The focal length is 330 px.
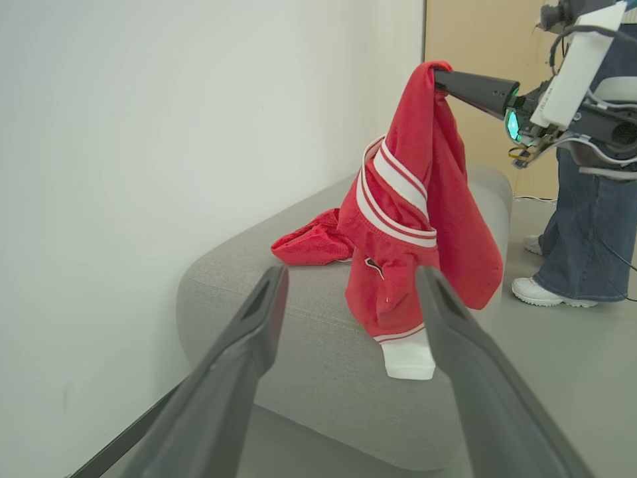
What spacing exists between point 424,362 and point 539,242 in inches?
41.60

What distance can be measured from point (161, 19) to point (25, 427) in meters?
0.664

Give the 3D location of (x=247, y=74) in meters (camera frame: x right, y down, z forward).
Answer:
(-0.153, -0.356, 0.713)

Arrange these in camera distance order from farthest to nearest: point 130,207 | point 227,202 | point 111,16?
1. point 227,202
2. point 130,207
3. point 111,16

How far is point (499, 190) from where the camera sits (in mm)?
907

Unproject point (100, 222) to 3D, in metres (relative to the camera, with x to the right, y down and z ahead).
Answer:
(-0.341, -0.026, 0.545)

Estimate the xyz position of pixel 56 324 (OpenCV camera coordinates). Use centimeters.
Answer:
(-39.1, 12.8, 52.0)

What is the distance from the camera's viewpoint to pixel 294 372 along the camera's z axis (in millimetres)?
483

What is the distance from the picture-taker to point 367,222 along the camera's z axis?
0.319 meters

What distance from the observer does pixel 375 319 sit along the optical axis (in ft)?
1.208

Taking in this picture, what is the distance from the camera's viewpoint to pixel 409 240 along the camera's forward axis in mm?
304

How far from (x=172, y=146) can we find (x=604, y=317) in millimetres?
1159

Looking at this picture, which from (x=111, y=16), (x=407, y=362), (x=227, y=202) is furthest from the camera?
(x=227, y=202)

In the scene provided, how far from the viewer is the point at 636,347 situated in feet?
2.325

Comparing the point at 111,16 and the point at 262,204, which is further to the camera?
the point at 262,204

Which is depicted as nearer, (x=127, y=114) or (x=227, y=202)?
(x=127, y=114)

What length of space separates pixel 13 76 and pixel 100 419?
549mm

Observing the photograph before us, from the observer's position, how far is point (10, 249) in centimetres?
45.7

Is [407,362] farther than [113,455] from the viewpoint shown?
No

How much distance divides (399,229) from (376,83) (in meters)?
1.141

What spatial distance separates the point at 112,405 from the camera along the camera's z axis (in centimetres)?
61.9

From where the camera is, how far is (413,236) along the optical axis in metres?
0.303

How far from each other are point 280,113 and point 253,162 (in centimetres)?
15.2
